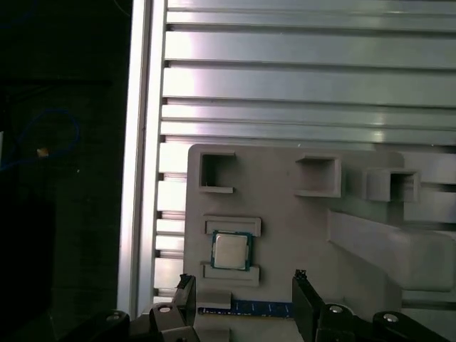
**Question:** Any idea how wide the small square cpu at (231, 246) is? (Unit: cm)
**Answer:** 3.8 centimeters

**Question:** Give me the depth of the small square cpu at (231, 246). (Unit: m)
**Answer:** 0.269 meters

